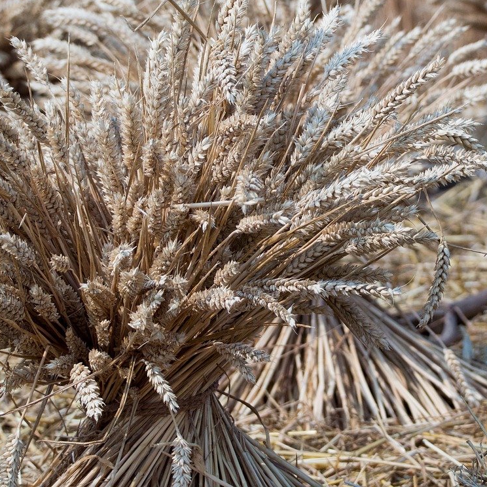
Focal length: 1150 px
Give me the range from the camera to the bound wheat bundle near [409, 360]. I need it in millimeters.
1295

